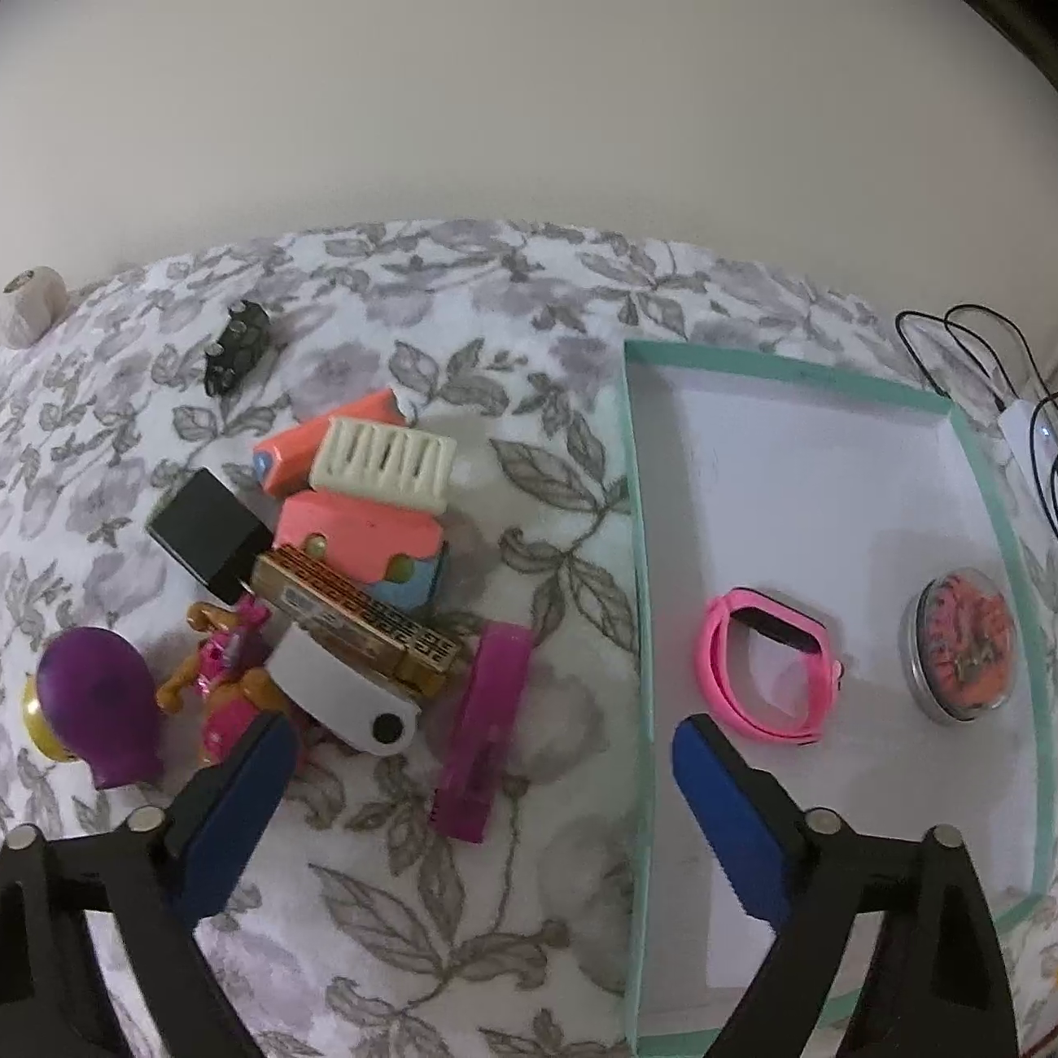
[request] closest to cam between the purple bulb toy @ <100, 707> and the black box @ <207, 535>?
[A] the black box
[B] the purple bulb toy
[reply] [B]
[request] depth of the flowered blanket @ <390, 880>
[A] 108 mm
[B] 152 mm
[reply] [B]
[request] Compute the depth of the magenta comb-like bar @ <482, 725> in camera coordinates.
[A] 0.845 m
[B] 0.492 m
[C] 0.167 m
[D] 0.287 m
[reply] [C]
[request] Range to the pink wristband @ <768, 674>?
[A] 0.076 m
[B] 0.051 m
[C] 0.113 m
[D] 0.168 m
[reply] [D]
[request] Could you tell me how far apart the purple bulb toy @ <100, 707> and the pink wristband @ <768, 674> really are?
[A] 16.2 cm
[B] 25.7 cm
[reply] [B]
